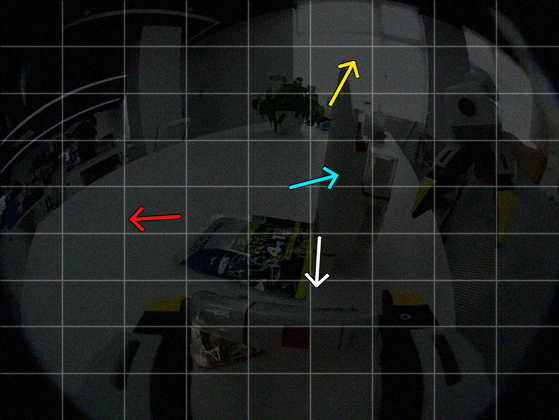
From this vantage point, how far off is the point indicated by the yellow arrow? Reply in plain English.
Around 162.5 centimetres.
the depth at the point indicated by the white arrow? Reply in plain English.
Roughly 17.1 centimetres.
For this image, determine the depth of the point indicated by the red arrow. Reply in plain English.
The camera is 26.3 centimetres from the point indicated by the red arrow.
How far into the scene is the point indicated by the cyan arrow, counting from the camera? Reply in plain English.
The camera is 12.0 centimetres from the point indicated by the cyan arrow.
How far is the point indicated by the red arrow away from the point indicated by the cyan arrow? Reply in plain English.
Straight line: 35.8 centimetres.
